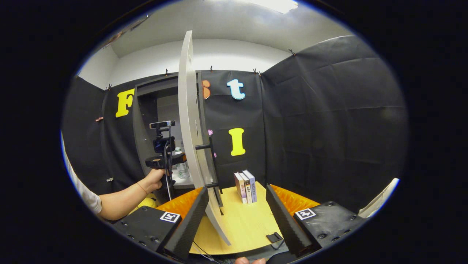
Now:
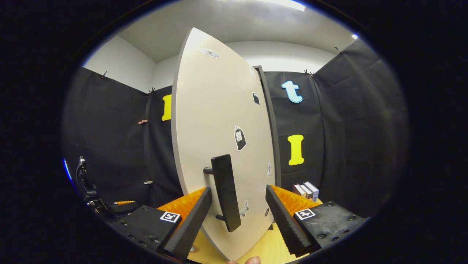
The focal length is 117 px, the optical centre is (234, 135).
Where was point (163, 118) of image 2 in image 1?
[117, 115]
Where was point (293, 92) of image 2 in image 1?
[236, 90]
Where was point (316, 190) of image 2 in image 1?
[252, 177]
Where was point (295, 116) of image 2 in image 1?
[237, 111]
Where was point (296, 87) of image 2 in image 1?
[241, 85]
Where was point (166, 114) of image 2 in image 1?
[120, 110]
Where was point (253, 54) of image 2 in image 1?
[207, 51]
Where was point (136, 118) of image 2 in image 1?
[94, 115]
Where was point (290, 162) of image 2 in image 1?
[232, 153]
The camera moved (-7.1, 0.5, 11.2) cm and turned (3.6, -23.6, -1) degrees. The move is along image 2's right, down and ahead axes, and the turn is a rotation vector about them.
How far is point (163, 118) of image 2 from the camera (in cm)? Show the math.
In image 1: (117, 115)
Lens distortion: too large to triangulate
Estimated depth ~ 92.0 cm
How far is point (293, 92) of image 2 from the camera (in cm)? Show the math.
In image 1: (236, 90)
Lens distortion: too large to triangulate
Estimated depth ~ 99.2 cm
